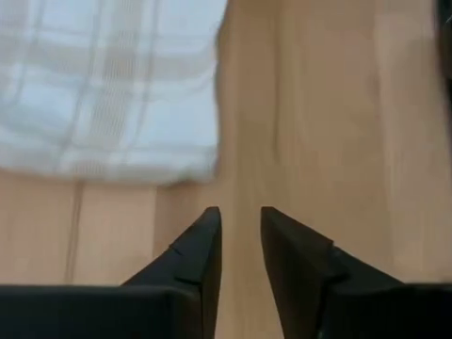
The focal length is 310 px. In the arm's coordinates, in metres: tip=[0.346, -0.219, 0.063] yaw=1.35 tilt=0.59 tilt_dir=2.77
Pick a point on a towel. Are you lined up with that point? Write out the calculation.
Towel: at (61, 86)
Going straight down, the gripper lands at: (219, 232)
Gap right in the picture ≈ -0.094 m
Gap up in the picture ≈ 0.084 m
Picture right, in the arm's axes = (cos(yaw), sin(yaw)) = (cos(1.35), sin(1.35)) = (0.219, 0.976)
Picture up, in the arm's axes = (-sin(yaw), cos(yaw)) = (-0.976, 0.219)
Move = gap right × picture right + gap up × picture up = -0.094 × (0.219, 0.976) + 0.084 × (-0.976, 0.219) = (-0.103, -0.073) m
New position = tip + move = (0.346, -0.219) + (-0.103, -0.073) = (0.243, -0.292) m
Length of the move = √((-0.103)² + (-0.073)²) = 0.126 m
Lined up (within 0.02 m)? 0.126 ≥ 0.02, so no
